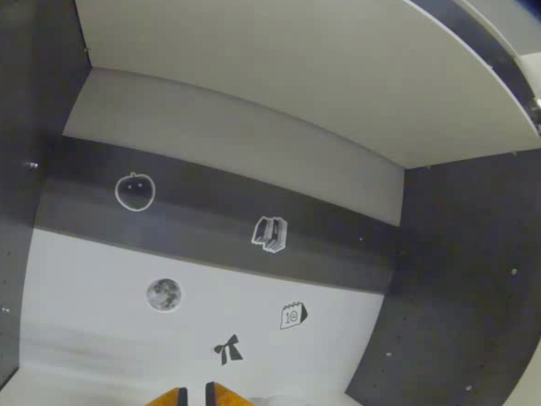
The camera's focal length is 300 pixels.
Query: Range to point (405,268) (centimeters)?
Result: 43.3
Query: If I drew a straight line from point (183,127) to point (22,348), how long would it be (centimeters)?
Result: 35.8
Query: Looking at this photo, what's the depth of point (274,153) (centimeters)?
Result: 36.6
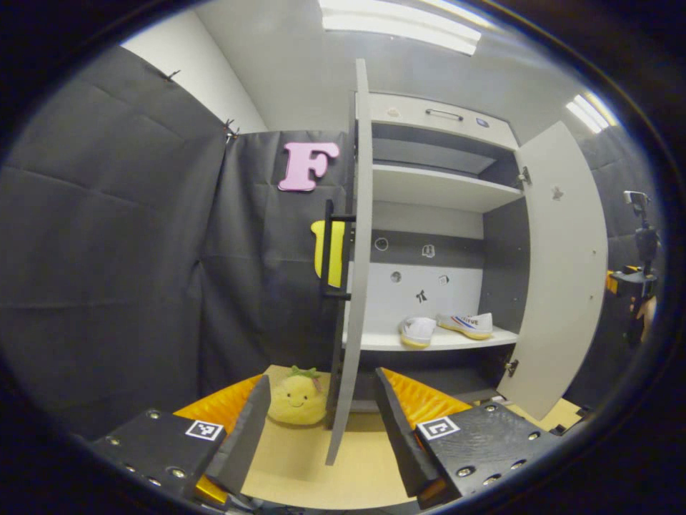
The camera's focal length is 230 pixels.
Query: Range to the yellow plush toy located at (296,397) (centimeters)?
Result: 59.5
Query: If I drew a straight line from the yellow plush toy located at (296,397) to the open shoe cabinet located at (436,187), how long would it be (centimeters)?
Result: 85.9
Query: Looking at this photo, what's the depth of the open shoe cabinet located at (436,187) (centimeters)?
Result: 62.6
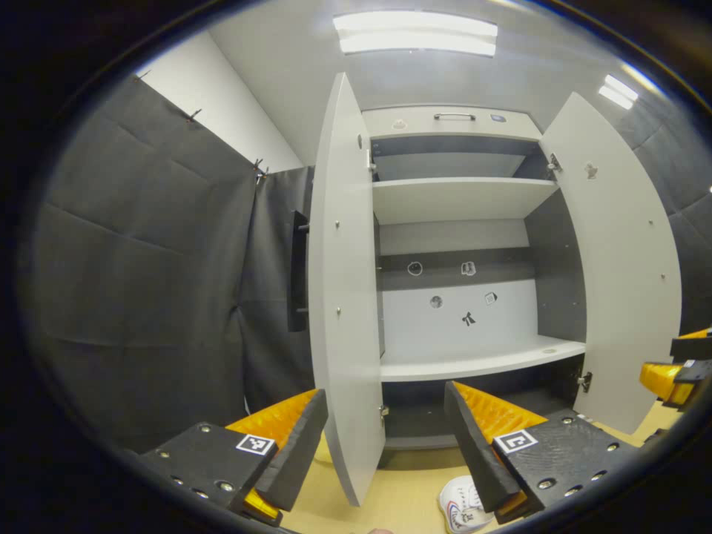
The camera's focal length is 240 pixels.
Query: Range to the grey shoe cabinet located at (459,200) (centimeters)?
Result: 61.2
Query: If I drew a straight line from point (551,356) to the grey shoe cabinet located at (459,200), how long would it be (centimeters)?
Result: 52.7
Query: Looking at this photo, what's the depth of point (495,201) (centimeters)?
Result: 59.4
